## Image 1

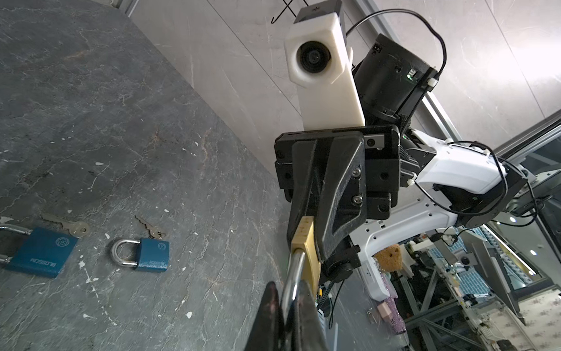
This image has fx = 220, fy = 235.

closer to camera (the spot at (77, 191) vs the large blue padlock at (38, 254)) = large blue padlock at (38, 254)
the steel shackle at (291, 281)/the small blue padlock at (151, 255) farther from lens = small blue padlock
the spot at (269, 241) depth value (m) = 0.499
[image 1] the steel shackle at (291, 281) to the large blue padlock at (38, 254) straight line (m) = 0.255
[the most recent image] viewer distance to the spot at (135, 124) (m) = 0.401
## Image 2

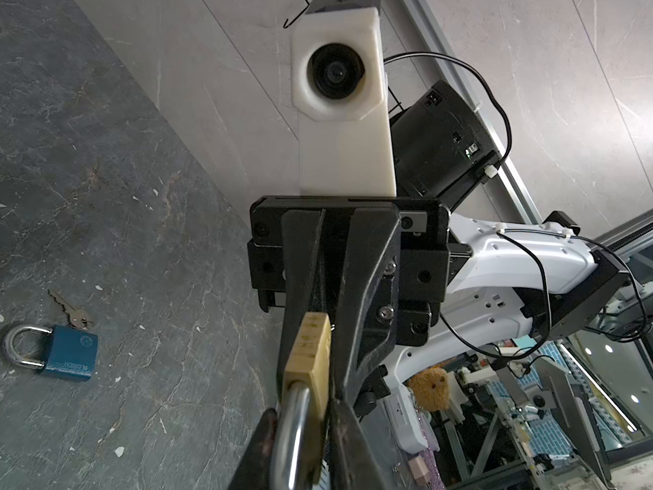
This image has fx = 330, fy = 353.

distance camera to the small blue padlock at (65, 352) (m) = 0.251
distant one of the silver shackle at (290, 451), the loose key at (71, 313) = loose key
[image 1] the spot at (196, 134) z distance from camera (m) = 0.523
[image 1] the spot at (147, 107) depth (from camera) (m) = 0.448
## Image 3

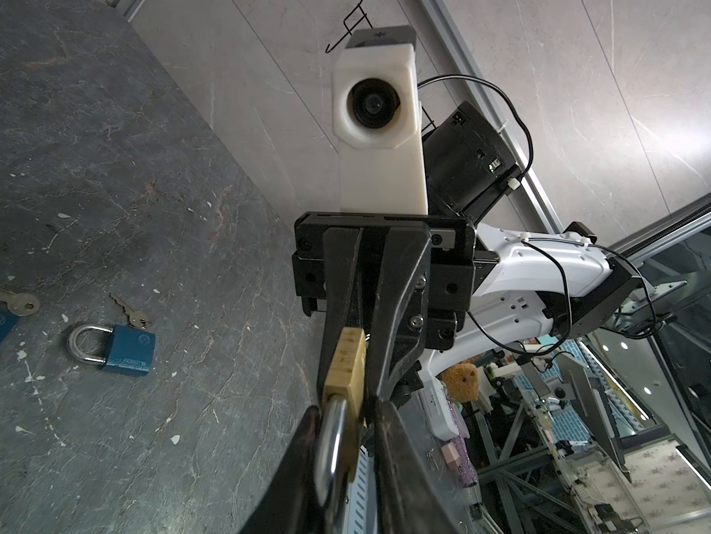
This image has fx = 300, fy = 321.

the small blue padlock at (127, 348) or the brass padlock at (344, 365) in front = brass padlock
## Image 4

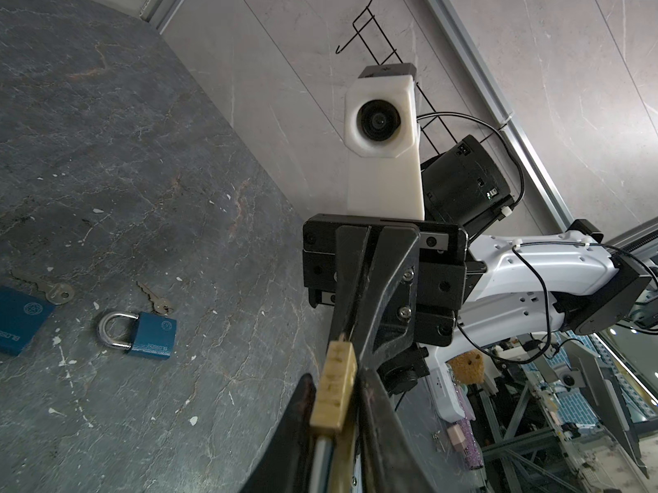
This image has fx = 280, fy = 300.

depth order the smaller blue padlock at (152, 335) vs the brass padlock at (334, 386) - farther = smaller blue padlock
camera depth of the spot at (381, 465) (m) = 0.065
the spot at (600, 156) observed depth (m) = 0.545
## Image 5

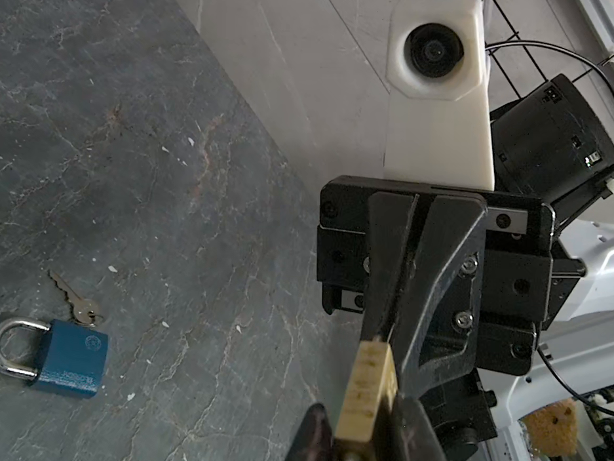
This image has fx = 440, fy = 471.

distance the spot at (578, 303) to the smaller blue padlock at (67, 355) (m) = 0.337
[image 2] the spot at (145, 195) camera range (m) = 0.451
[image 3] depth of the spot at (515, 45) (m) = 0.550
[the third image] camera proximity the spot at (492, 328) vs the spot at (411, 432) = spot at (492, 328)
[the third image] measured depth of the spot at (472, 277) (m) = 0.162
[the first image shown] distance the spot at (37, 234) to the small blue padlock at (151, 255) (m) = 0.103
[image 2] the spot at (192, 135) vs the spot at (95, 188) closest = spot at (95, 188)
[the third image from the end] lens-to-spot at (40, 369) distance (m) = 0.218
